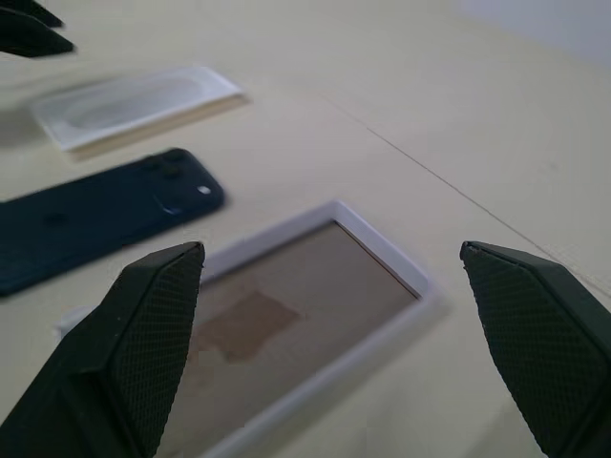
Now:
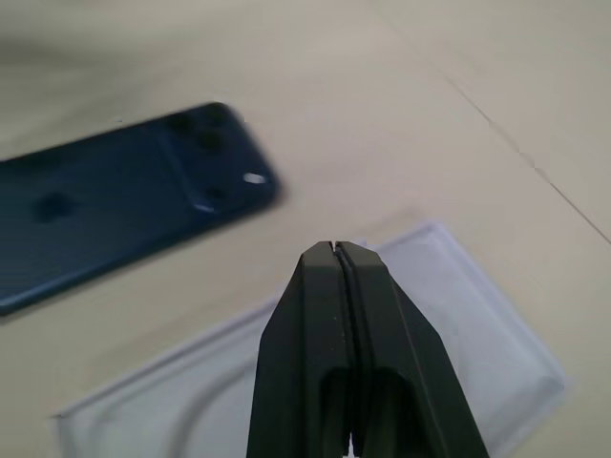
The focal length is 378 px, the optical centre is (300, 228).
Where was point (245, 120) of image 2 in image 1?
[198, 157]
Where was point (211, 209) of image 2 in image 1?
[174, 211]
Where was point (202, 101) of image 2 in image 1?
[166, 148]
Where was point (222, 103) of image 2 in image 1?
[181, 148]
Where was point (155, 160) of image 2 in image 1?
[132, 187]
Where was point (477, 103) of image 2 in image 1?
[373, 127]
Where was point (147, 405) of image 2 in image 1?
hidden
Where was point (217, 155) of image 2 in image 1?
[177, 179]
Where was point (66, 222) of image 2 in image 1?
[67, 231]
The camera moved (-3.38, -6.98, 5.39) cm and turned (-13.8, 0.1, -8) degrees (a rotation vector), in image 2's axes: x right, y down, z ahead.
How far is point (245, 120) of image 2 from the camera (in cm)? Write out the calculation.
Match in image 1: (198, 157)
Lens distortion: small
Without the rotation = (198, 157) rotated by (13.8, -0.1, 8) degrees = (207, 41)
Parallax in y = 41 − 120 = -79 px
Pixels from centre = 41 − 228 = -187 px
Depth = (focal length × move down − pixels from centre × move ahead) / parallax = (378 × (-6.98) − (-187) × 5.39) / (-79) = (-2638.44 − (-1007.93)) / (-79) = -1630.51 / (-79) = 20.6 cm
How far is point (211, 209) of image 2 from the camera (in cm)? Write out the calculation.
Match in image 1: (174, 211)
Lens distortion: small
Without the rotation = (174, 211) rotated by (13.8, -0.1, 8) degrees = (178, 98)
Parallax in y = 98 − 209 = -111 px
Pixels from centre = 98 − 228 = -130 px
Depth = (focal length × move down − pixels from centre × move ahead) / parallax = (378 × (-6.98) − (-130) × 5.39) / (-111) = (-2638.44 − (-700.7)) / (-111) = -1937.74 / (-111) = 17.5 cm
